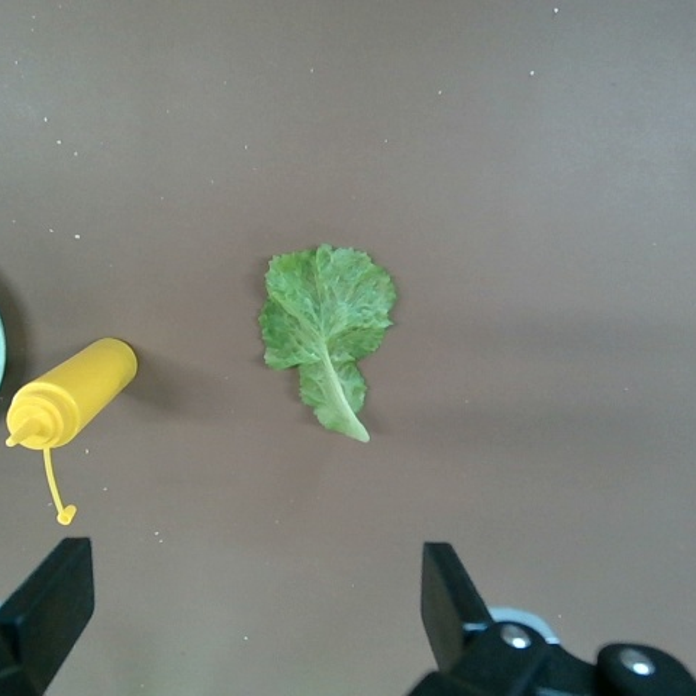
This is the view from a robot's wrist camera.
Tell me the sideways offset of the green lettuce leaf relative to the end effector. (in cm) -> Right 3.3 centimetres.
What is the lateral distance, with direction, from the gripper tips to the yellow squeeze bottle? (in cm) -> Left 14.6 centimetres.
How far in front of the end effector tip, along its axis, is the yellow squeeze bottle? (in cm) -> 20.4 centimetres.
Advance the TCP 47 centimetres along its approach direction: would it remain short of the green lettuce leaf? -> No.
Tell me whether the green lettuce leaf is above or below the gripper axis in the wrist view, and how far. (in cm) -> Up 4.9 centimetres.
